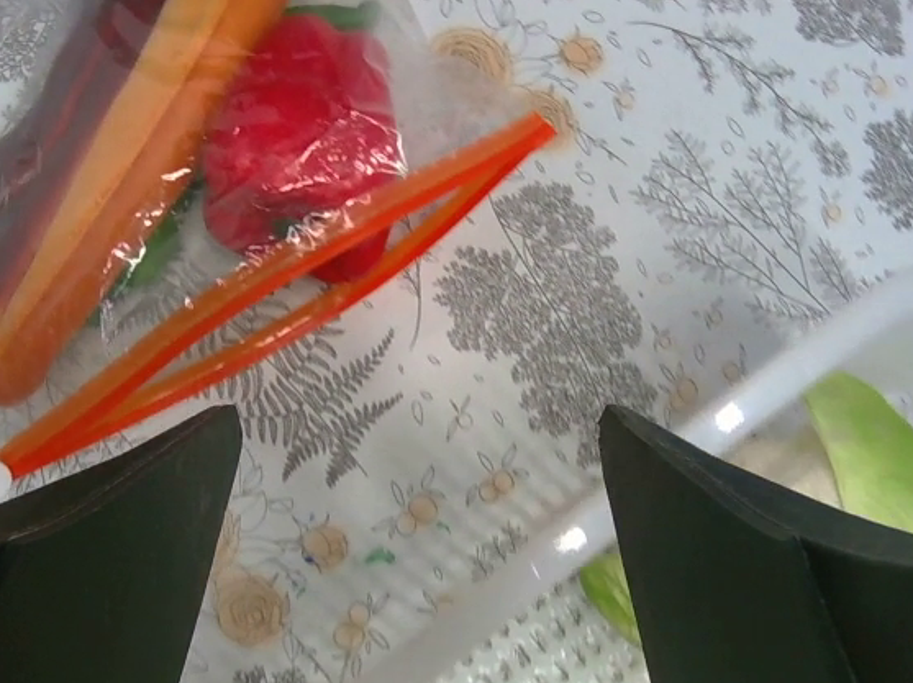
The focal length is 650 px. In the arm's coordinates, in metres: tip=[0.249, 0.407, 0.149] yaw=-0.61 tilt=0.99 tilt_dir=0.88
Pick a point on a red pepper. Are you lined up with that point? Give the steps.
Red pepper: at (304, 141)
Where the gripper would land if it went straight down: (385, 416)
Offset right in the picture ≈ -0.034 m
Offset up in the picture ≈ 0.099 m
Picture right, in the arm's axes = (cos(yaw), sin(yaw)) = (cos(-0.61), sin(-0.61)) = (0.820, -0.573)
Picture up, in the arm's axes = (-sin(yaw), cos(yaw)) = (0.573, 0.820)
Move = offset right * picture right + offset up * picture up = -0.034 * (0.820, -0.573) + 0.099 * (0.573, 0.820) = (0.029, 0.101) m
New position = tip + move = (0.249, 0.407) + (0.029, 0.101) = (0.278, 0.508) m
Length of the move = sqrt(0.029^2 + 0.101^2) = 0.105 m
Lined up (within 0.02 m)? 0.105 >= 0.02, so no
